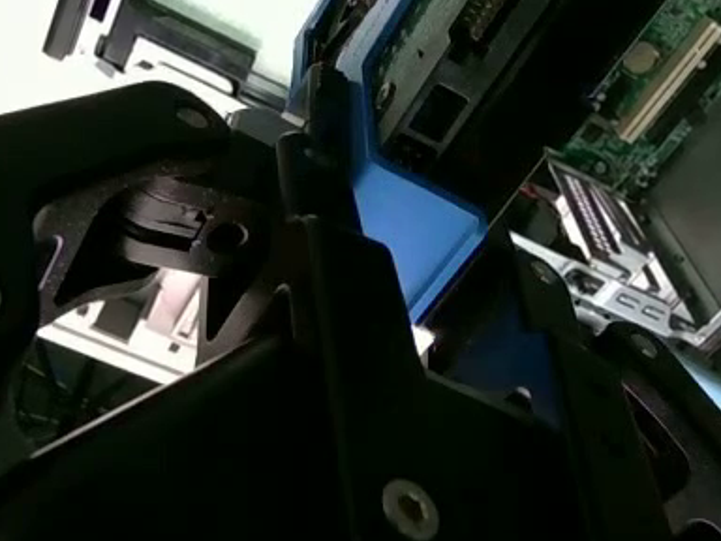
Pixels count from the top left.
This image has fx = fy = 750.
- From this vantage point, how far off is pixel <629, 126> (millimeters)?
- 464 mm.
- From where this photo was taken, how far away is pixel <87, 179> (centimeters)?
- 8.8 cm.
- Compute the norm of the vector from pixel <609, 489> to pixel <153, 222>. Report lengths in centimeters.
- 6.8 cm.
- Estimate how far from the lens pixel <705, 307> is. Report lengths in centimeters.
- 38.6 cm.
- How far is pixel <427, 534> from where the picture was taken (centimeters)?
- 6.9 cm.
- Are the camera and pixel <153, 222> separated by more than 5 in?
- No.
